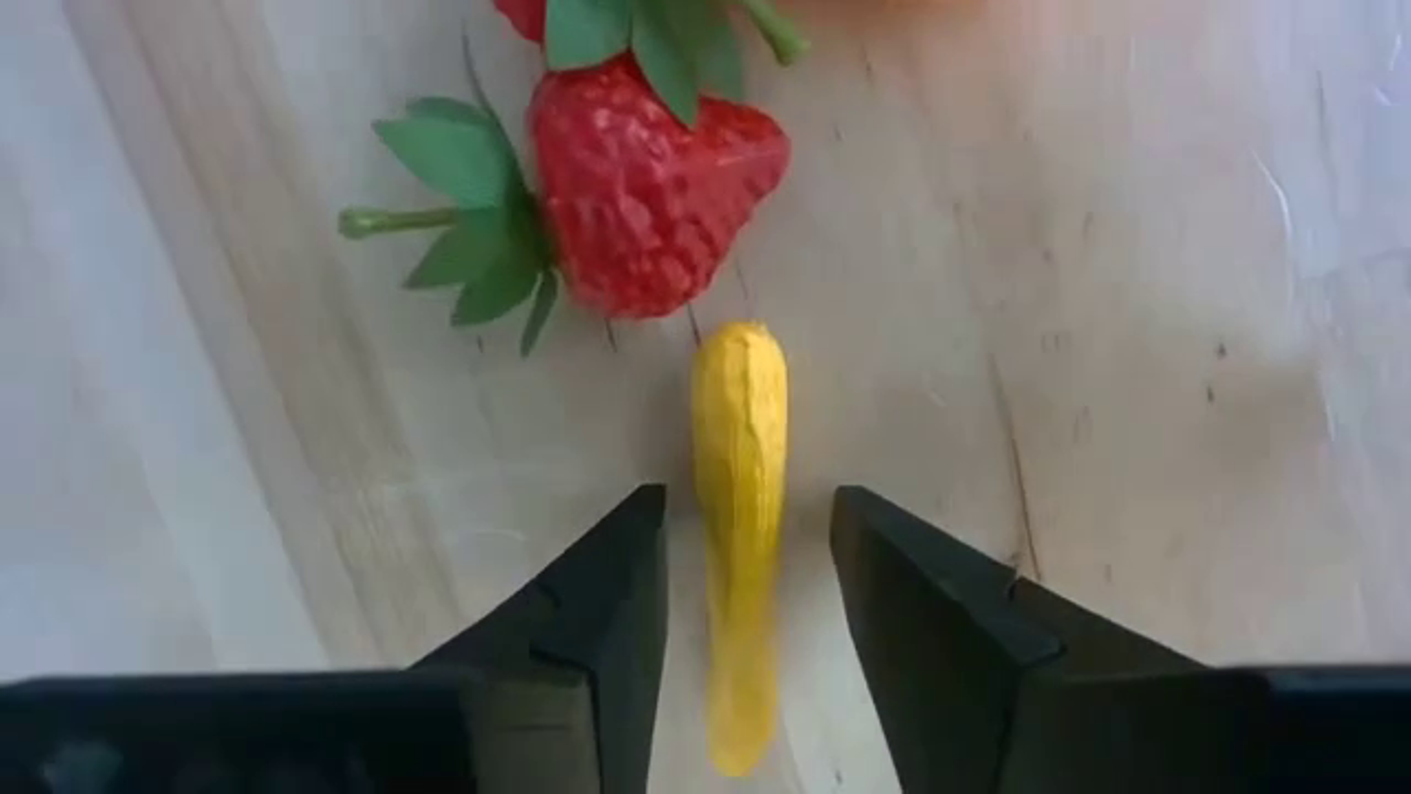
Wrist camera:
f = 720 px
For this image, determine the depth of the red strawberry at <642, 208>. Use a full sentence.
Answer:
From the viewpoint of this photo, the red strawberry at <642, 208> is 78 mm away.
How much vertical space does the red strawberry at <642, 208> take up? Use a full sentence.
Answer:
The red strawberry at <642, 208> stands 30 mm high.
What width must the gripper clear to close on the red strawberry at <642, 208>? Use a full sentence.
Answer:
The span of the red strawberry at <642, 208> from edge to edge is 25 mm.
